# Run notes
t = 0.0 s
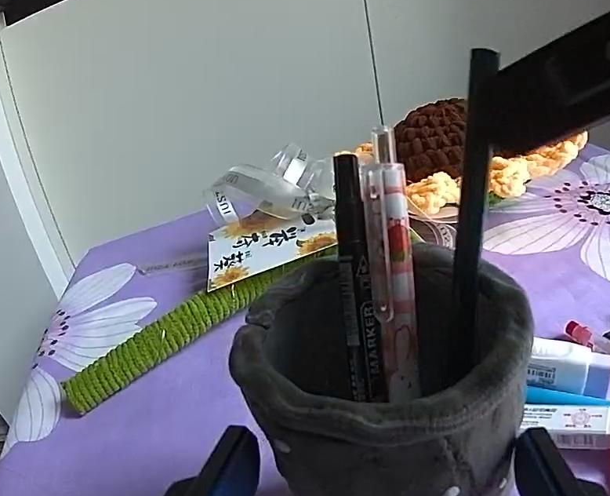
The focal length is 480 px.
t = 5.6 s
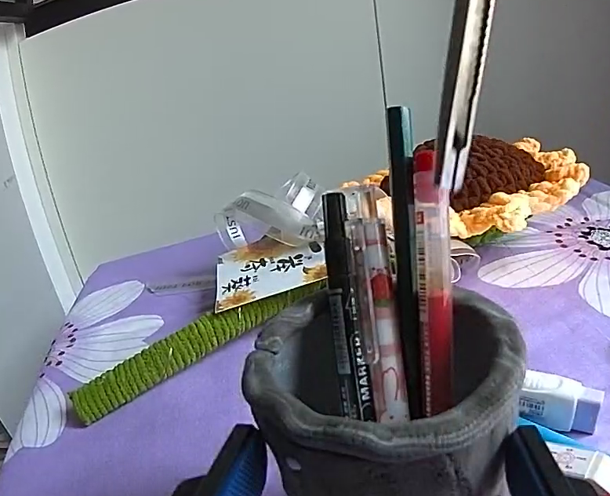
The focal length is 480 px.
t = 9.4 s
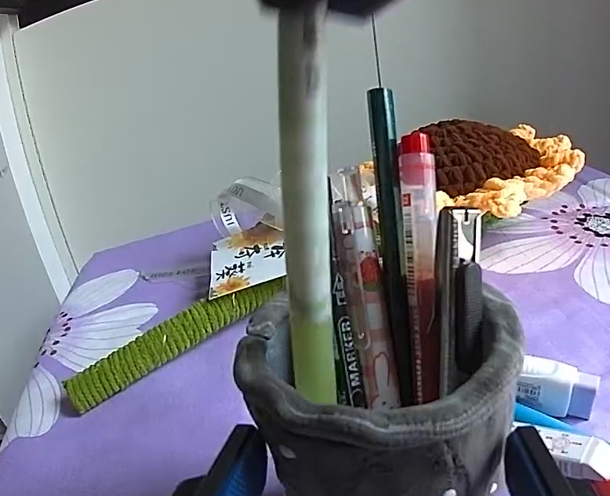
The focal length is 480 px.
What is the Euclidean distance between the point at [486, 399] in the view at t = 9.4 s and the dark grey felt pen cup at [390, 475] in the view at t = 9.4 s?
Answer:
Approximately 2.6 cm.
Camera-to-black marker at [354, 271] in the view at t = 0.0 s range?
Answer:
Approximately 12.6 cm.
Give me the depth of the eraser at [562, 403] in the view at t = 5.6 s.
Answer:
Approximately 18.2 cm.
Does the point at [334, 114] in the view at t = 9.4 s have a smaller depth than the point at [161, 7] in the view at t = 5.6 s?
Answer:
Nope.
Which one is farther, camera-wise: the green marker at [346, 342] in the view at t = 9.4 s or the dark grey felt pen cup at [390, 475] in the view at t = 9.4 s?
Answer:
The green marker.
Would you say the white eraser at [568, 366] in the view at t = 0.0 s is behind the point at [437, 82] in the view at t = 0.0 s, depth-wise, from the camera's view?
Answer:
Nope.
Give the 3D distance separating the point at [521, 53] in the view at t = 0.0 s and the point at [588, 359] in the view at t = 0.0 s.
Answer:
Approximately 69.4 cm.
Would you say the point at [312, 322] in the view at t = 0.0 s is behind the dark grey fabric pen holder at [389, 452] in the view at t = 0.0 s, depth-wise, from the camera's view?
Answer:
Yep.
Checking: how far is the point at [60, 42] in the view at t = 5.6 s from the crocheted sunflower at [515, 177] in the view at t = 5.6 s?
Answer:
Approximately 62.4 cm.
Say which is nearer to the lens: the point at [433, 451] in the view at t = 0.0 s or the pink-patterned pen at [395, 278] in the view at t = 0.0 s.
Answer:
The point at [433, 451] in the view at t = 0.0 s.
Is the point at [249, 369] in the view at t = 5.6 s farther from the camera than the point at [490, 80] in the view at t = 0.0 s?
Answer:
Yep.
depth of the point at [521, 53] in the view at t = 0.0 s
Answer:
Approximately 70.8 cm.
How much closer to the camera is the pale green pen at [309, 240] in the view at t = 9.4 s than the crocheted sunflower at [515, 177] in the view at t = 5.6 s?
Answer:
22.7 cm.
